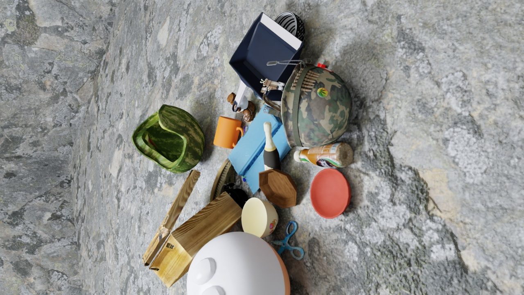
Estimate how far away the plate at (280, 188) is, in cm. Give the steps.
Opposite edges: (278, 169), (278, 206)
True size across the view ≈ 10.1 cm
Size in the image = 206 - 169 = 37 px
Focal length ≈ 380 px
Depth = focal length × true size / size in the image = 380 × 10.1 / 37 = 103.7 cm
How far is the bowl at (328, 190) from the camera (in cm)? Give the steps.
Opposite edges: (330, 168), (330, 219)
True size across the view ≈ 12.3 cm
Size in the image = 219 - 168 = 51 px
Depth = focal length × true size / size in the image = 380 × 12.3 / 51 = 91.6 cm
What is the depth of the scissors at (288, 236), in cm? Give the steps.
Opposite edges: (293, 220), (293, 257)
True size across the view ≈ 10.3 cm
Size in the image = 257 - 220 = 37 px
Depth = focal length × true size / size in the image = 380 × 10.3 / 37 = 105.8 cm
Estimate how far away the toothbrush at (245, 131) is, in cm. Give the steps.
Opposite edges: (245, 125), (243, 181)
True size across the view ≈ 18.5 cm
Size in the image = √((245 - 243)² + (181 - 125)²) = 56 px
Depth = focal length × true size / size in the image = 380 × 18.5 / 56 = 125.5 cm
